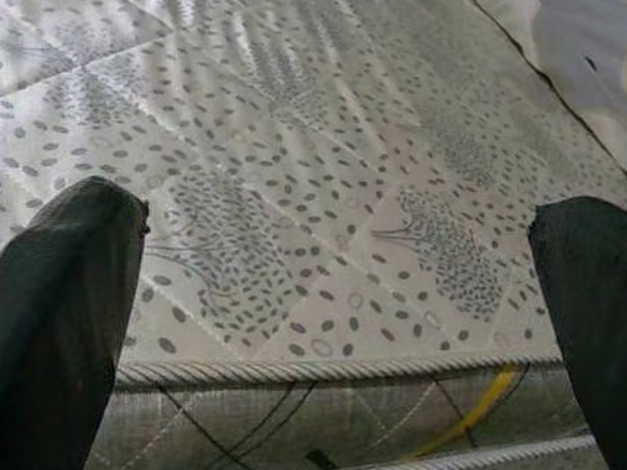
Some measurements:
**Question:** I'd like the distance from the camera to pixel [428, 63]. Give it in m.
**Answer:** Around 0.619 meters.

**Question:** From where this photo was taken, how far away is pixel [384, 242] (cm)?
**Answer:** 38.1 centimeters.

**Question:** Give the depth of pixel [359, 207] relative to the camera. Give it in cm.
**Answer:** I'd estimate 39.3 centimeters.

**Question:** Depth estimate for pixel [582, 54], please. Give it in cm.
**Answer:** Around 71.3 centimeters.

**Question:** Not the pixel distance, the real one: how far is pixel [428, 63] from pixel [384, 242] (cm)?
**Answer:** It's about 31.2 centimeters.

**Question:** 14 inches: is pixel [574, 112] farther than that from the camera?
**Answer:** yep

